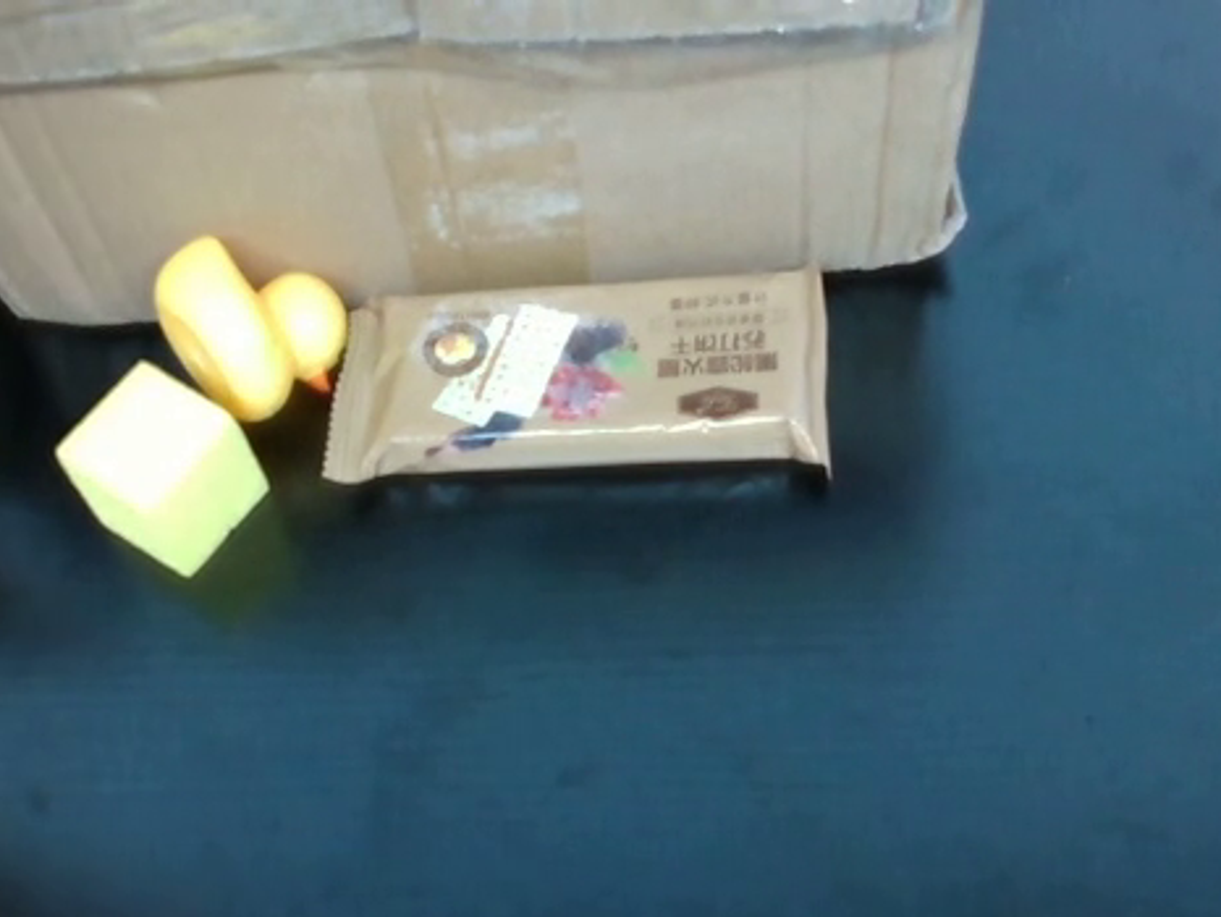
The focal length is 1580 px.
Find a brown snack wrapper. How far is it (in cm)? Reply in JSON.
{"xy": [672, 368], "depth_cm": 43.0}
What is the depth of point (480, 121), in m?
0.407
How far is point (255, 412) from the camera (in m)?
0.451
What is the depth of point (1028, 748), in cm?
38.2
